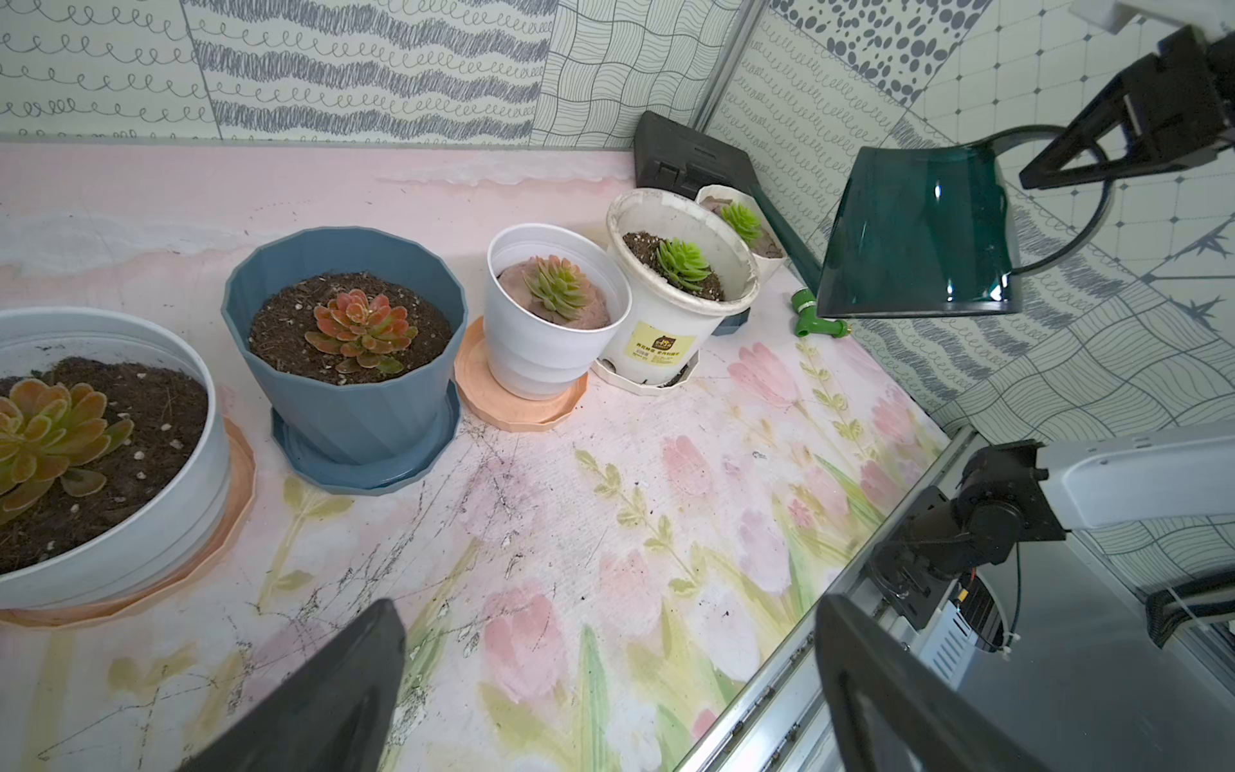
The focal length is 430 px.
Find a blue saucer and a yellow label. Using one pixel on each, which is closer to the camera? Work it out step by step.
Blue saucer: pixel (375, 478), depth ≈ 33.7 cm
Yellow label: pixel (653, 347), depth ≈ 44.3 cm
Comparison: 33.7 < 44.3
Closer to the camera: blue saucer
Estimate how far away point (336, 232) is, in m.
0.310
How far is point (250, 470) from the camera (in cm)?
31.2
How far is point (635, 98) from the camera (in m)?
0.805
